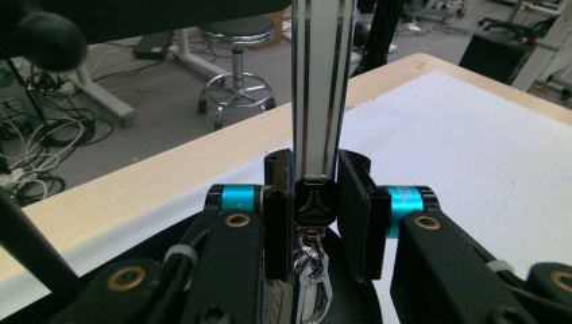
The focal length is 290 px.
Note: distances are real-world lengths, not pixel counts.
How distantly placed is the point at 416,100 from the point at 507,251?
0.832 feet

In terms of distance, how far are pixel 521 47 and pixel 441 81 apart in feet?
5.378

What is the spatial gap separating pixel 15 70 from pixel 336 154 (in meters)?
1.536

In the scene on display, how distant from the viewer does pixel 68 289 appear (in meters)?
0.152

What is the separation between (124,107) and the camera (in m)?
1.416

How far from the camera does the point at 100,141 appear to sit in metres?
1.312

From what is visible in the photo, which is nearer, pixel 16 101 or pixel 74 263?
pixel 74 263

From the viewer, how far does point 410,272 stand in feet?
0.204

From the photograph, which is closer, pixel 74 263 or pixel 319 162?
pixel 319 162

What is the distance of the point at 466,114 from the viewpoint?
424 millimetres

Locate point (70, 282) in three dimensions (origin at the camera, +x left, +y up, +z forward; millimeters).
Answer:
(112, -63, 151)

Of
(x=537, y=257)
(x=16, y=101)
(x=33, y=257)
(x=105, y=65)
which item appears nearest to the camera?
(x=33, y=257)

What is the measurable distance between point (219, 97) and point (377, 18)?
87.9 cm

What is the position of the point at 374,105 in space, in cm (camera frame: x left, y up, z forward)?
(-12.4, 7.9, 41.2)

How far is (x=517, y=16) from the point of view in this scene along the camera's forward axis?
3.421 m

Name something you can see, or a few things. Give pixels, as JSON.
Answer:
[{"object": "metal key ring", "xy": [310, 263]}]

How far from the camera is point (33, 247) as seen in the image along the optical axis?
123mm

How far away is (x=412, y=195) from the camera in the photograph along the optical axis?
76mm
